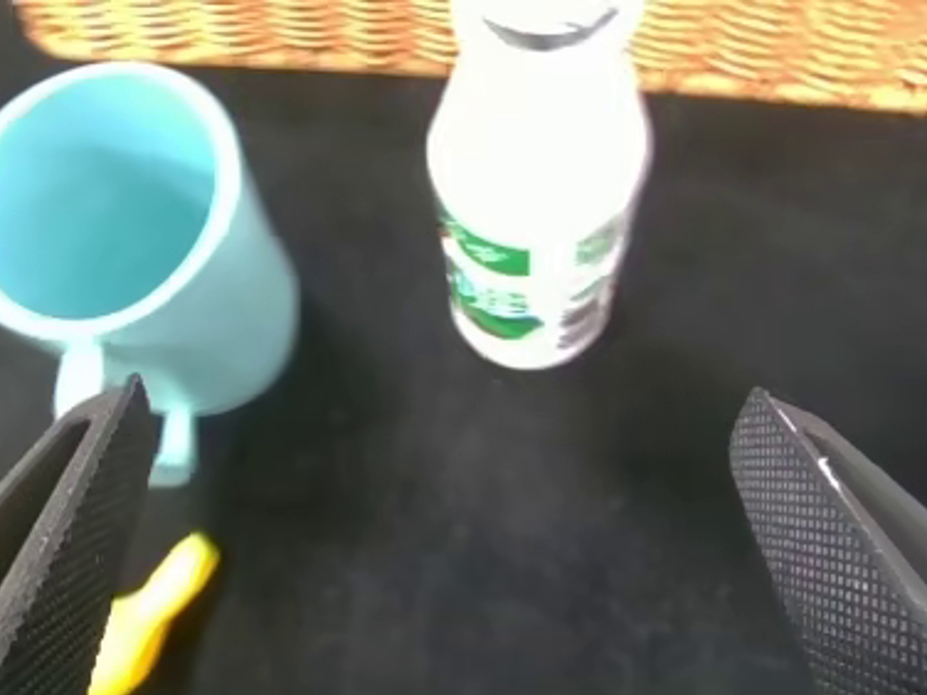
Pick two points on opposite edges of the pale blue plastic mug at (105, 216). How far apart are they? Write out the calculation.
Actual size: about 10.9 cm
Opposite edges: (17, 99), (245, 400)
Size in the image = sqrt((245 - 17)^2 + (400 - 99)^2) = 378 px
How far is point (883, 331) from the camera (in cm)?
25.4
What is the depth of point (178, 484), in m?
0.28
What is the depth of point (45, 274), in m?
0.24
